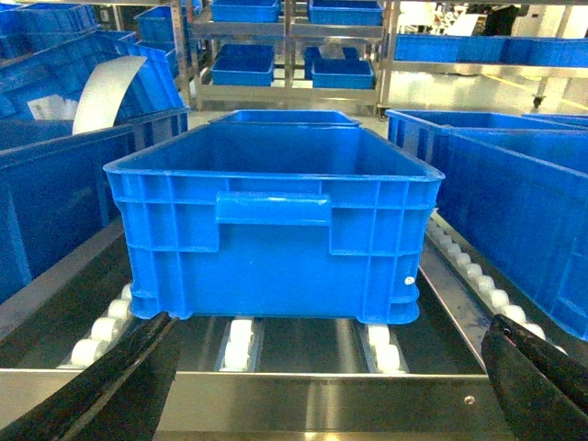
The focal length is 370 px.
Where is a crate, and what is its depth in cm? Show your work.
Pixel: (276, 257)
Opposite edges: (120, 211), (427, 219)
Size in the image = √((427 - 120)² + (219 - 211)²) = 307 px
Physical size ≈ 28.6 cm
Depth = focal length × physical size / size in the image = 370 × 28.6 / 307 = 34.5 cm
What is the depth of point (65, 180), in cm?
48.9
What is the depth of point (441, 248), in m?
0.624
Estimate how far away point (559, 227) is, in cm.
39.7
